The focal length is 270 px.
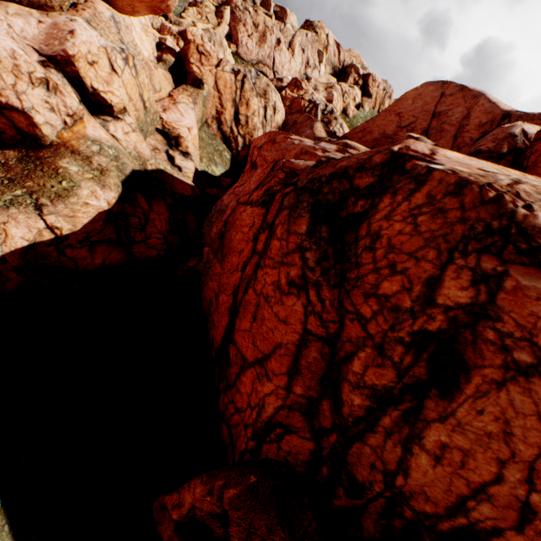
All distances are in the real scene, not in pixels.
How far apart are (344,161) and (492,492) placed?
10.5 meters

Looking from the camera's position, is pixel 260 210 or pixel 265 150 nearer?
pixel 260 210

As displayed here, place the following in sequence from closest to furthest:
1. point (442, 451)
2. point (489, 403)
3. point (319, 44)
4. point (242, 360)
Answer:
point (489, 403)
point (442, 451)
point (242, 360)
point (319, 44)

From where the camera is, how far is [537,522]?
6438 millimetres

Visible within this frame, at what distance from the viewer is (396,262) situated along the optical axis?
7.37 metres

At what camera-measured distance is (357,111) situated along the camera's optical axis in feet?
182

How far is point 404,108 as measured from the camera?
101ft

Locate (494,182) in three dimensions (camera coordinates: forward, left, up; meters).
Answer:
(7.32, -6.05, 2.39)

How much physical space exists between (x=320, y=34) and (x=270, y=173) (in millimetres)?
56524

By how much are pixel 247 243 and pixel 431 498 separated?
999 centimetres

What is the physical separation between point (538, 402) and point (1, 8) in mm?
24488

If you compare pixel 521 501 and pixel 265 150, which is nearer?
pixel 521 501

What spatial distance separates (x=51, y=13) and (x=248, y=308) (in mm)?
17816

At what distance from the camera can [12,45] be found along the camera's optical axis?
11172mm

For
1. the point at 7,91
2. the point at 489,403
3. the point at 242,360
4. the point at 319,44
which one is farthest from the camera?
the point at 319,44

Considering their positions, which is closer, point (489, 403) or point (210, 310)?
point (489, 403)

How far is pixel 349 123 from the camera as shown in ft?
171

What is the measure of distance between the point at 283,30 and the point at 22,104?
4183cm

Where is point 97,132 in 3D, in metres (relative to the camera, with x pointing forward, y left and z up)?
(14.05, 8.98, 7.18)

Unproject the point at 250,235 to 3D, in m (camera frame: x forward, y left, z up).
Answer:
(11.41, 0.84, 1.48)

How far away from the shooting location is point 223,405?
1065 centimetres

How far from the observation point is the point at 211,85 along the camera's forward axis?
26.2 metres

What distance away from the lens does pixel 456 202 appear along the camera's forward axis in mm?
6934
